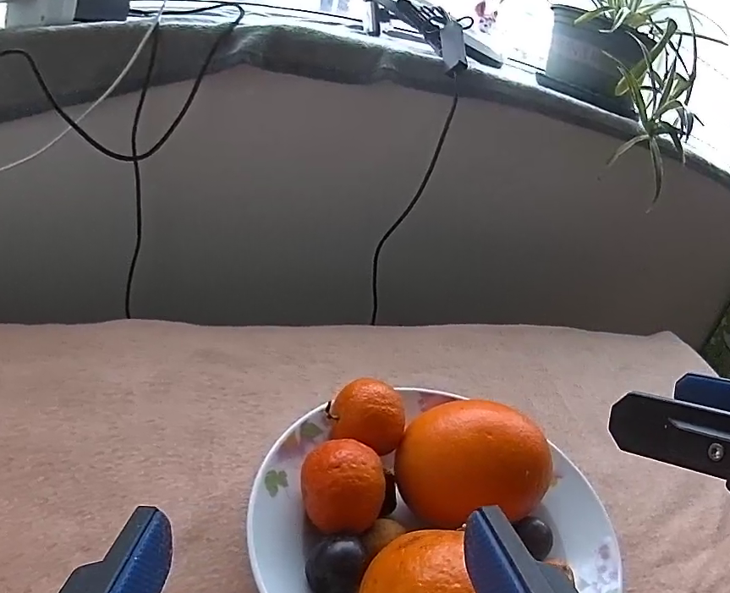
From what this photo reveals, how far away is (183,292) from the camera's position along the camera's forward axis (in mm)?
466

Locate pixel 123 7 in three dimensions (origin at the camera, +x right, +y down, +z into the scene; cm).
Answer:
(-21.4, -28.3, 39.9)

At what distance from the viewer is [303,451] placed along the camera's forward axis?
9.28 inches

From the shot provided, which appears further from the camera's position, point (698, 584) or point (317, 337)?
point (317, 337)

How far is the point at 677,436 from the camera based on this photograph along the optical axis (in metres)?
0.128

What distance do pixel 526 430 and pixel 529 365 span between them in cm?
17.6

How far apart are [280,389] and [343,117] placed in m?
0.249

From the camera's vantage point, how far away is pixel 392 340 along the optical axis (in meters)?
0.376

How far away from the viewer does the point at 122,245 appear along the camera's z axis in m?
0.426

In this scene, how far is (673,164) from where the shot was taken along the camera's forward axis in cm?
56.7

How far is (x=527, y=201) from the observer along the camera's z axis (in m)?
0.531

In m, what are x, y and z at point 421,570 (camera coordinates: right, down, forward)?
(0.020, 0.087, 0.151)

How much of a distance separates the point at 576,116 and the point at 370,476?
1.504 feet

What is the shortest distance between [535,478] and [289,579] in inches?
4.56

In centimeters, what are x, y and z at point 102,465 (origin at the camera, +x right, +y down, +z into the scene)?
(-13.1, 8.1, 22.6)

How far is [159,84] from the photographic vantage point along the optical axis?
373 mm

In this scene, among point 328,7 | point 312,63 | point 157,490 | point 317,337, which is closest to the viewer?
point 157,490

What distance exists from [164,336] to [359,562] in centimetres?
20.6

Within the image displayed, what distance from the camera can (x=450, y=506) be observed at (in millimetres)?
210

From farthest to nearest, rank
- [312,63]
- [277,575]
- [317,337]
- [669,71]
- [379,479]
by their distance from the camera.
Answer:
[669,71]
[312,63]
[317,337]
[379,479]
[277,575]

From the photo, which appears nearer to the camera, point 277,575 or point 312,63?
point 277,575

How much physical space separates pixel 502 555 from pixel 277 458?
0.150m

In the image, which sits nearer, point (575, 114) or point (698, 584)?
point (698, 584)
